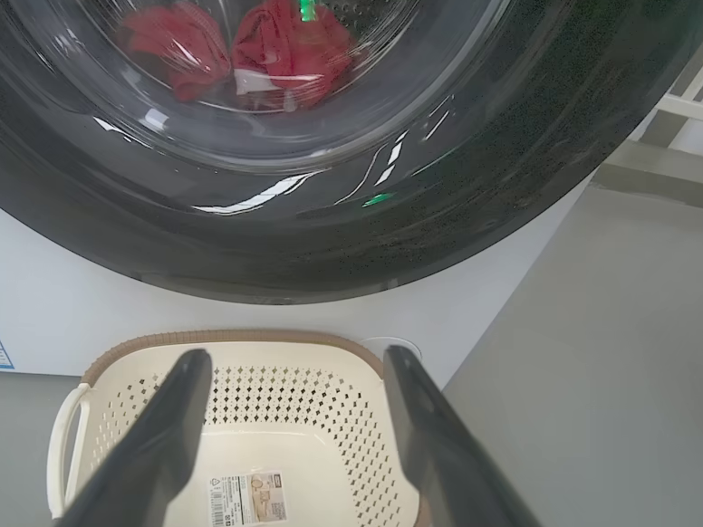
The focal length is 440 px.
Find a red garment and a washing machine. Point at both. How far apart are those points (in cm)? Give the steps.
Red garment: at (177, 34), depth ~ 35.3 cm
Washing machine: at (149, 152), depth ~ 32.1 cm
Difference across the image ~ 11.1 cm
Depth difference = 35.3 - 32.1 = 3.2 cm
Distance = sqrt(difference across the image**2 + depth difference**2) = sqrt(11.1**2 + 3.2**2) = 11.6 cm
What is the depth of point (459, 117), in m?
0.301
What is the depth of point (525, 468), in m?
0.582
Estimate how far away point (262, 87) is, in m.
0.380
